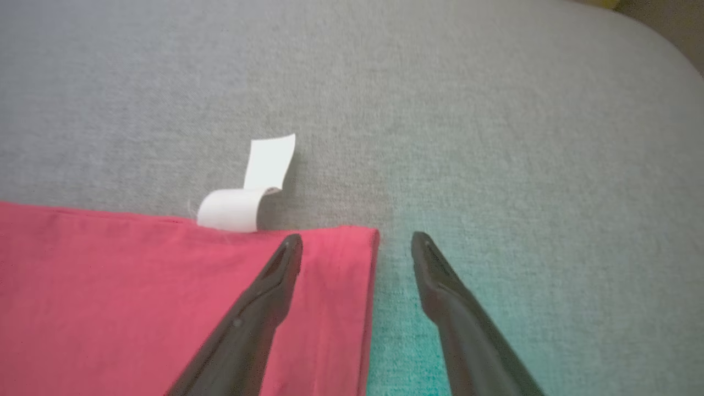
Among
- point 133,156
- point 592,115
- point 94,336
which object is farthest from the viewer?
point 592,115

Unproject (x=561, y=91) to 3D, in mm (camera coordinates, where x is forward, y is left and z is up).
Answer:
(173, -137, 85)

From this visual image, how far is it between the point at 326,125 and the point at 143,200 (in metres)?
0.099

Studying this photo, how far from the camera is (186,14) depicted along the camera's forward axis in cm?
18.7

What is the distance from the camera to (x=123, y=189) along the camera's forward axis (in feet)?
0.427

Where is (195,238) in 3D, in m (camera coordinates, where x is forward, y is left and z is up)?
(0.120, 0.070, -0.009)

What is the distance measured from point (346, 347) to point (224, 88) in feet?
0.509

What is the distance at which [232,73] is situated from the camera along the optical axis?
16.1 centimetres

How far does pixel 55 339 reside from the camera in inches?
4.01

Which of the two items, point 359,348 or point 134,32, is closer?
point 359,348

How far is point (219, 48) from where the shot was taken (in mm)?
170

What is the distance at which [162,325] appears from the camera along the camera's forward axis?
0.107m

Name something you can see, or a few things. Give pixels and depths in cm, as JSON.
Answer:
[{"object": "sofa", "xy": [393, 336], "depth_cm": 11.5}]

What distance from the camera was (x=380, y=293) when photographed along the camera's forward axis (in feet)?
0.394

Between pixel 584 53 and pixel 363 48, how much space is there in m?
0.169

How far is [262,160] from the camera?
0.139m

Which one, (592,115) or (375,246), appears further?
(592,115)

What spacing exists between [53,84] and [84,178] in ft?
0.274
